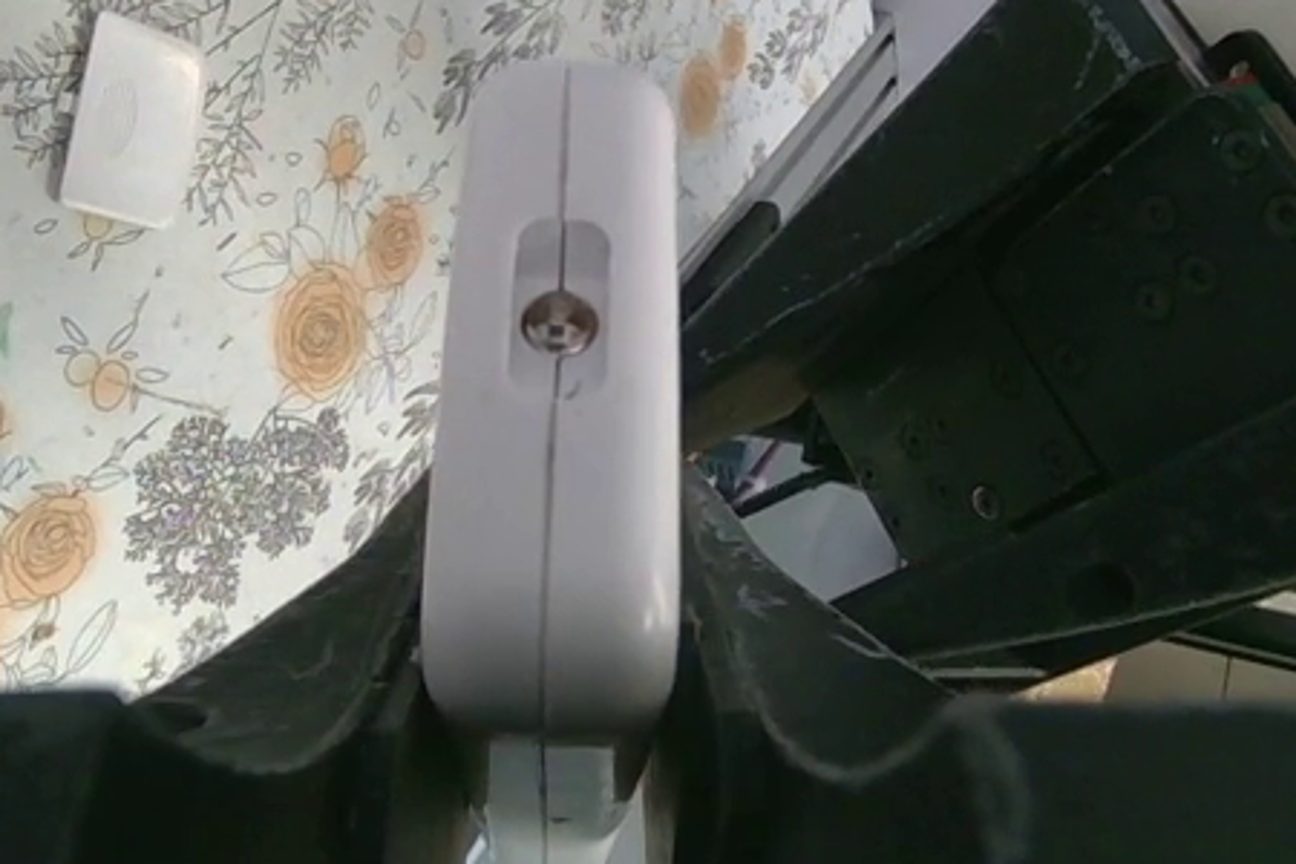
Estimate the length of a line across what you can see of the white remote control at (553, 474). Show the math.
Physical size ≈ 1.7 cm
Edges: (430, 470), (672, 478)
Apparent size = √((672 - 430)² + (478 - 470)²) = 242 px
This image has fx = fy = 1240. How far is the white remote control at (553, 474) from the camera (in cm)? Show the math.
Depth = focal length · physical size / apparent size = 1240 · 1.7 / 242 = 8.7 cm
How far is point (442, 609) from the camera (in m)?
0.082
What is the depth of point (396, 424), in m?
0.418
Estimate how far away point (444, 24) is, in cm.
41.3
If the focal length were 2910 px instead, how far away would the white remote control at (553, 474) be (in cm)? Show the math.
Depth = focal length · physical size / apparent size = 2910 · 1.7 / 242 = 20.4 cm
